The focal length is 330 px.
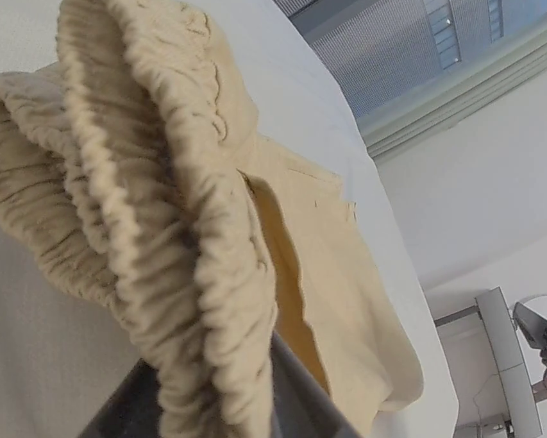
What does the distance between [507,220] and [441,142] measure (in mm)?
669

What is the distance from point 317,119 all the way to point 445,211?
1789mm

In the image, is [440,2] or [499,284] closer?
[440,2]

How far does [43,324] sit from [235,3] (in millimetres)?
551

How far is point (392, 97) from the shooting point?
1858 millimetres

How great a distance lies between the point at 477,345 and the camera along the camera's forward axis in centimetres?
224.4

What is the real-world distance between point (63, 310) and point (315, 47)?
153.3 cm

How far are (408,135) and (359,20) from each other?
848 millimetres

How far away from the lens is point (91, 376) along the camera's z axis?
0.11 meters

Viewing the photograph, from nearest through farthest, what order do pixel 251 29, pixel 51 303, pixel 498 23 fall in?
1. pixel 51 303
2. pixel 251 29
3. pixel 498 23

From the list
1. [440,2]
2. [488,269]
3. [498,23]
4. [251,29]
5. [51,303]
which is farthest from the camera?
[488,269]

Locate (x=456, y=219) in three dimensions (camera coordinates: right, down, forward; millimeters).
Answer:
(1185, 39, 2095)

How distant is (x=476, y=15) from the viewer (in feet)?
4.71

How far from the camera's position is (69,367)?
10.3 centimetres

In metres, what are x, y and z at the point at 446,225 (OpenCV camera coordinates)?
(1.128, 0.072, 2.123)

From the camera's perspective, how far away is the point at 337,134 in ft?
2.62

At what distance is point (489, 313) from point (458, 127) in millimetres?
1187

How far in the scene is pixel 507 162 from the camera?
6.301 ft

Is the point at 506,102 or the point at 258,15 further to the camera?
the point at 506,102

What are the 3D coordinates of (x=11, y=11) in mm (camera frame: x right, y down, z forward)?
(-131, -102, 113)

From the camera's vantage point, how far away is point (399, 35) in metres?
1.46

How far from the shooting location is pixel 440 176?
6.782ft

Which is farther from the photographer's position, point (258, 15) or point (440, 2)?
point (440, 2)
